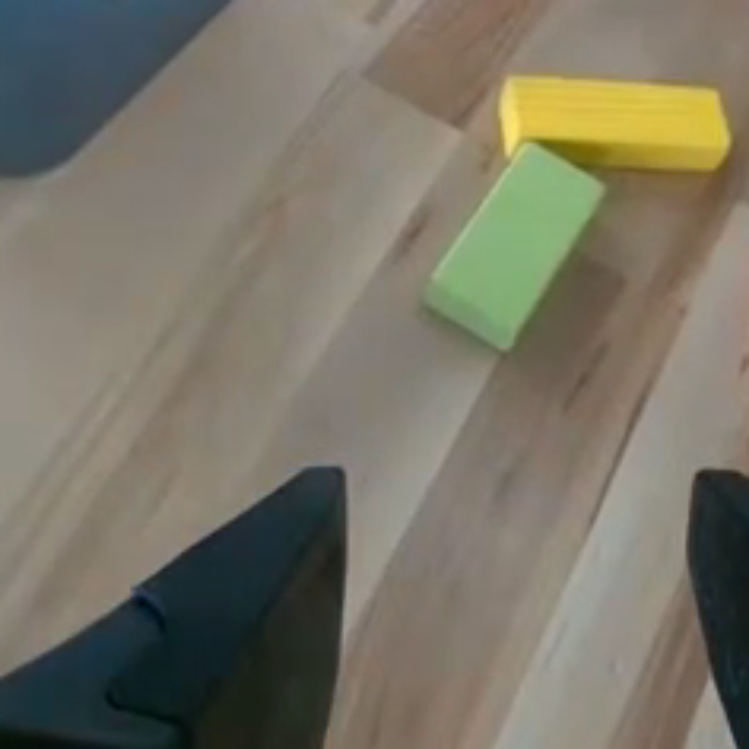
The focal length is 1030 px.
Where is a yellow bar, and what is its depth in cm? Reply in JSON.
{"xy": [607, 125], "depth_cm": 32.1}
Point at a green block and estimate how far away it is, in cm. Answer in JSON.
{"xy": [531, 220], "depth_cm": 30.2}
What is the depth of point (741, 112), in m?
0.353
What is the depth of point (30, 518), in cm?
24.9
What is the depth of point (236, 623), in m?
0.070
